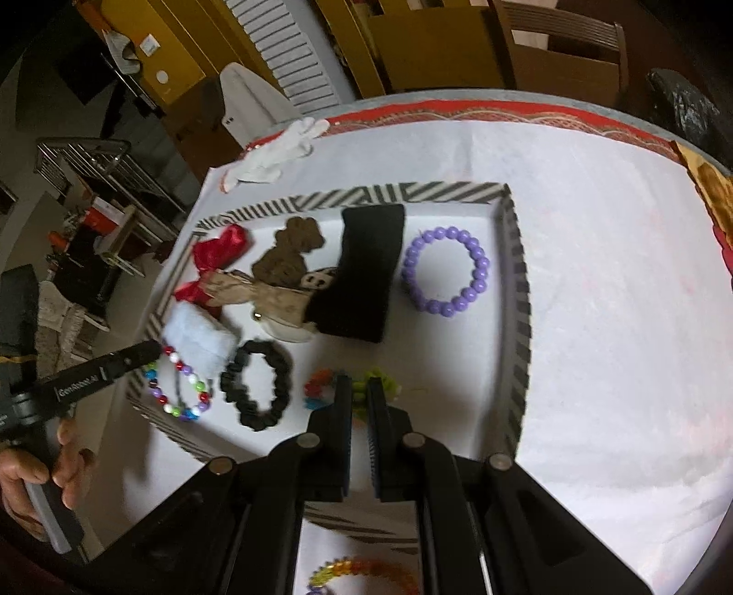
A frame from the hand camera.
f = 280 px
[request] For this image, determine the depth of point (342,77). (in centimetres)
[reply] Its depth is about 77.8 centimetres.
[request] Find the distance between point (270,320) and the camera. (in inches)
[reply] Looks like 8.5 inches.
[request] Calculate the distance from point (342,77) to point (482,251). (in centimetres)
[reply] I get 104.6 centimetres.
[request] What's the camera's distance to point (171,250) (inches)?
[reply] 77.3 inches from the camera.
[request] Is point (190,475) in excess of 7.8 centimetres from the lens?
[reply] Yes
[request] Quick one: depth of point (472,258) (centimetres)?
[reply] Point (472,258) sits about 18.4 centimetres away.
